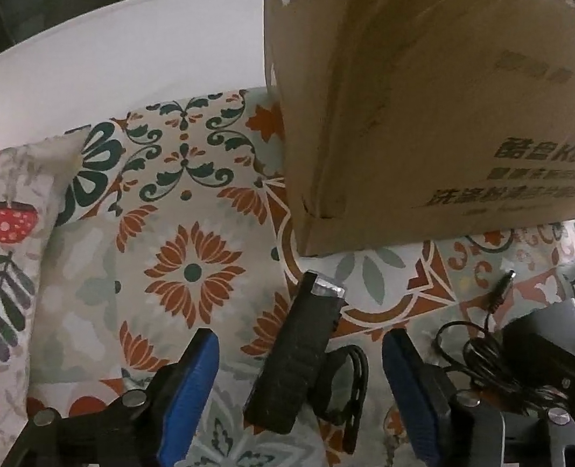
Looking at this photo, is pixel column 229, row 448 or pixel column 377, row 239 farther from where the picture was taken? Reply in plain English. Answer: When pixel column 229, row 448 and pixel column 377, row 239 are compared by camera distance, the farther is pixel column 377, row 239.
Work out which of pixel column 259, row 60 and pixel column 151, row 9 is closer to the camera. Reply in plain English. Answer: Comparing how far pixel column 259, row 60 and pixel column 151, row 9 are from the camera, the nearer is pixel column 259, row 60.
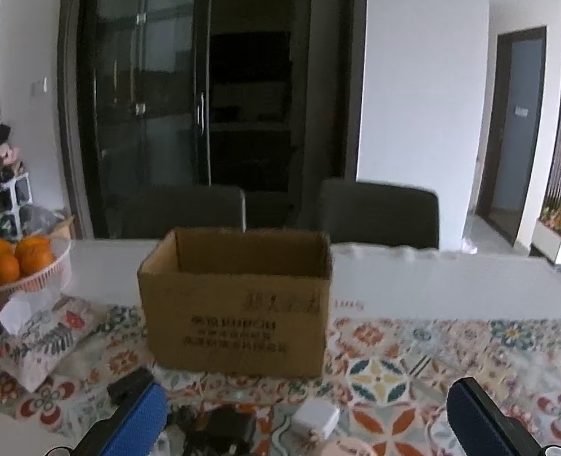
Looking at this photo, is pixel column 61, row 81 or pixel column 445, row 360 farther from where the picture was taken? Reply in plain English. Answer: When pixel column 61, row 81 and pixel column 445, row 360 are compared by camera distance, the farther is pixel column 61, row 81.
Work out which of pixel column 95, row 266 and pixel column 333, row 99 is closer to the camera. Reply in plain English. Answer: Comparing how far pixel column 95, row 266 and pixel column 333, row 99 are from the camera, the nearer is pixel column 95, row 266.
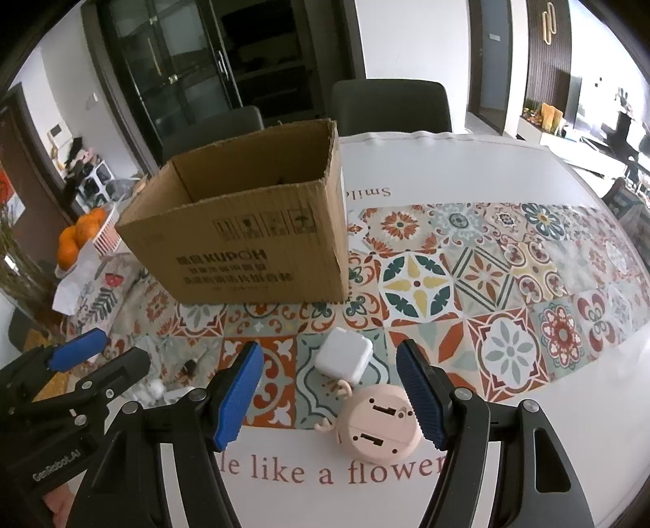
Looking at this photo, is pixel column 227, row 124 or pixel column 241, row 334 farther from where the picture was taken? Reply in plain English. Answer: When pixel column 227, row 124 and pixel column 241, row 334 are compared by camera distance, the farther is pixel column 227, row 124.
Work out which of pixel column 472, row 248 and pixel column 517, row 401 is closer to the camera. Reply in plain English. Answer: Comparing how far pixel column 472, row 248 and pixel column 517, row 401 are from the camera, the nearer is pixel column 517, row 401.
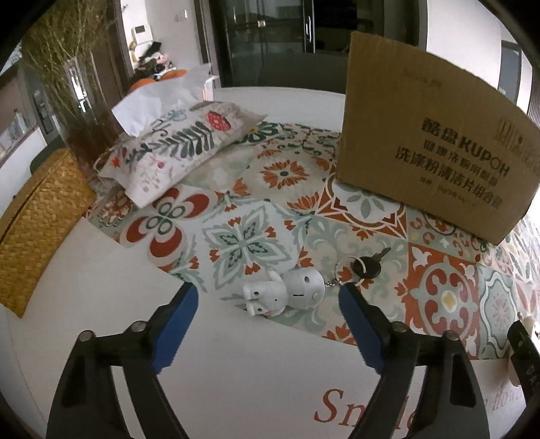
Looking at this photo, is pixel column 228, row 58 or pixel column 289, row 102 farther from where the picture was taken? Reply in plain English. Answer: When pixel column 228, row 58 and pixel column 289, row 102 are compared by camera distance, the farther is pixel column 228, row 58.
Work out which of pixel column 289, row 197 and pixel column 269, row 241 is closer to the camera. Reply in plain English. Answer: Comparing how far pixel column 289, row 197 and pixel column 269, row 241 are from the camera, the nearer is pixel column 269, row 241.
